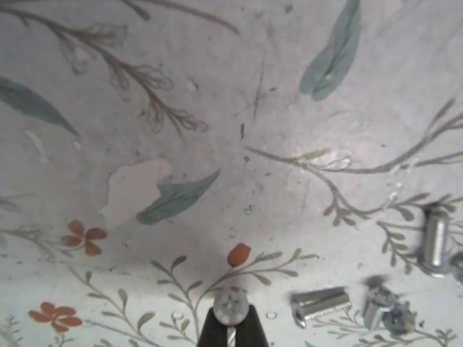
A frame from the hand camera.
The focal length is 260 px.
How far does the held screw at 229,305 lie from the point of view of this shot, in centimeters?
Estimated at 9.6 centimeters.

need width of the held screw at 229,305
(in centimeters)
The held screw at 229,305: about 1.4 centimeters.

